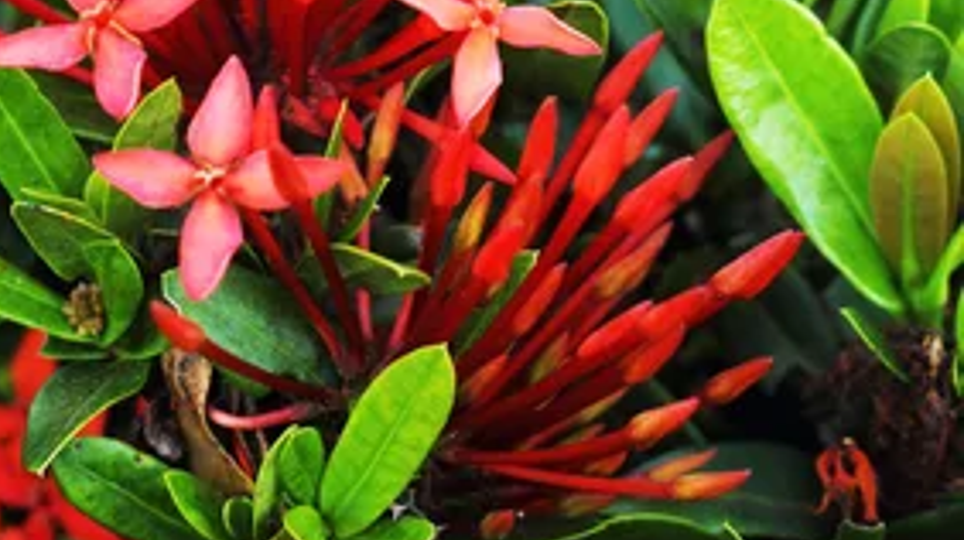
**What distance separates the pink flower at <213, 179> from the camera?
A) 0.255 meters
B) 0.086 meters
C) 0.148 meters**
A)

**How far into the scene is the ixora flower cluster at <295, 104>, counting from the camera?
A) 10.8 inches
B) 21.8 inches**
A)

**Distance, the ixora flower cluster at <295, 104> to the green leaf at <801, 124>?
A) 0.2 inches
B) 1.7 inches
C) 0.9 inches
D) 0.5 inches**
B)

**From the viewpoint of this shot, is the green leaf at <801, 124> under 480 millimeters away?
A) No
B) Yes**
B)

